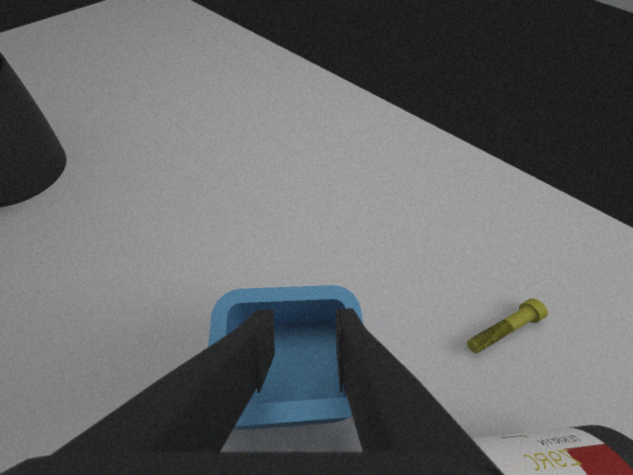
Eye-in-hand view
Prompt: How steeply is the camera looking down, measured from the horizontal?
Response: About 57°

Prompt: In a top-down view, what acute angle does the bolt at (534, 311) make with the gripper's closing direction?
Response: About 26°

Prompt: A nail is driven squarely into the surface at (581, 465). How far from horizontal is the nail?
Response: About 55°

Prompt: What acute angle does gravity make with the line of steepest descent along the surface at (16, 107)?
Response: About 2°

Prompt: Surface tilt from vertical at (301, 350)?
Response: About 90°

